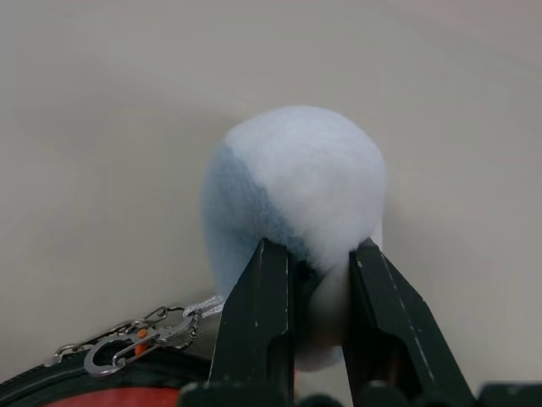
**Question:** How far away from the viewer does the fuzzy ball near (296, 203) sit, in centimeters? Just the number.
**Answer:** 7.3

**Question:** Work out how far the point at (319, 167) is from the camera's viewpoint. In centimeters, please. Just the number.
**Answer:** 7.6

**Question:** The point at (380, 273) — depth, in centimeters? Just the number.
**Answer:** 6.8

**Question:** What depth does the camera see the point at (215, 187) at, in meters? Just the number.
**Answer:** 0.090

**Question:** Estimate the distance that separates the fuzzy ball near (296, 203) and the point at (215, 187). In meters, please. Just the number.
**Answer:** 0.027

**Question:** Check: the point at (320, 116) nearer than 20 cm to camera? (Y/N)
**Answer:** Y.

